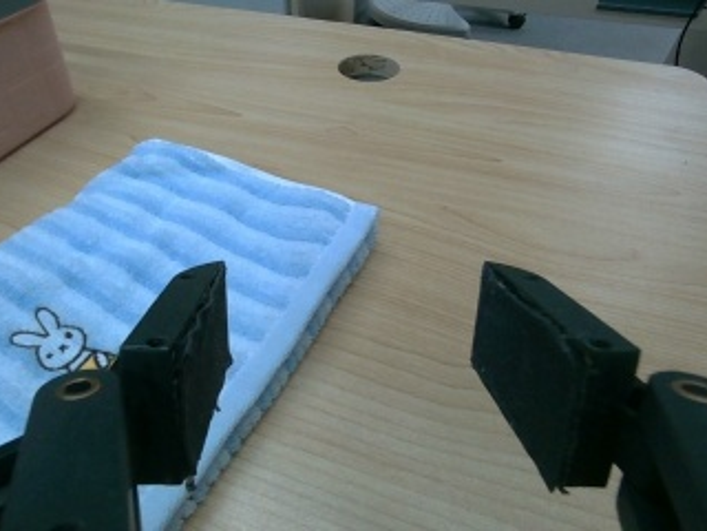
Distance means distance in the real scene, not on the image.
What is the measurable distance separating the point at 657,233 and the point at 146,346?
268 mm

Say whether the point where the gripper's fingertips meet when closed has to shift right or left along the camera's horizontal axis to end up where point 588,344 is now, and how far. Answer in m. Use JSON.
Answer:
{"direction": "right", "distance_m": 0.035}

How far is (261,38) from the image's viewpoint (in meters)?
0.42

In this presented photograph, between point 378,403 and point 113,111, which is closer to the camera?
point 378,403

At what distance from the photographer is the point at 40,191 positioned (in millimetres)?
260

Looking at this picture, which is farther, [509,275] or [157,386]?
[509,275]

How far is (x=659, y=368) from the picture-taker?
20.3 cm

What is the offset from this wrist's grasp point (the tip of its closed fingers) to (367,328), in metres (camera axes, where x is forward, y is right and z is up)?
(0.095, 0.007, -0.019)

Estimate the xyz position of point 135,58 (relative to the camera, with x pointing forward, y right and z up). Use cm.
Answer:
(38.6, -18.3, 17.4)

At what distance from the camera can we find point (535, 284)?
3.62 inches

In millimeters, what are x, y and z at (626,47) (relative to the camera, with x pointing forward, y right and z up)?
(1796, 967, 777)

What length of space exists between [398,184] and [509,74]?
0.17 metres

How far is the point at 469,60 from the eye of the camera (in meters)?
0.40

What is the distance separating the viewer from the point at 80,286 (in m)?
0.19

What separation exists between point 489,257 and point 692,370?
9.1 centimetres

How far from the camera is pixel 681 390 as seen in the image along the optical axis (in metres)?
0.07

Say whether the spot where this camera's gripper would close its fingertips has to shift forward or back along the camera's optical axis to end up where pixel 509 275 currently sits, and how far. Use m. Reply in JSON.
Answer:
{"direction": "back", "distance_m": 0.018}

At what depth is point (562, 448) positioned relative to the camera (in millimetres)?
75

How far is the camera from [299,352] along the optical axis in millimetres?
188

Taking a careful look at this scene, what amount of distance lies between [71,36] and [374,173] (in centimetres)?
33.8

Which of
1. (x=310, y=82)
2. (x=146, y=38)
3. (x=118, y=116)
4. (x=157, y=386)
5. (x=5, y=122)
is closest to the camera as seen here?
(x=157, y=386)

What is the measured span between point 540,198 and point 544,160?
0.129 feet

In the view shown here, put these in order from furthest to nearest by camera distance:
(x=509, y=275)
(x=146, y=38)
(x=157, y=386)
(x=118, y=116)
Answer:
1. (x=146, y=38)
2. (x=118, y=116)
3. (x=509, y=275)
4. (x=157, y=386)

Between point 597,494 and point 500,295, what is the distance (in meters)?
0.11

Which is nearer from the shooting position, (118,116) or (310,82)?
(118,116)

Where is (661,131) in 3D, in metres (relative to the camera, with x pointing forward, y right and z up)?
(0.330, 0.199, 0.087)

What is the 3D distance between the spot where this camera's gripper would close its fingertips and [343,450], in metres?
0.08
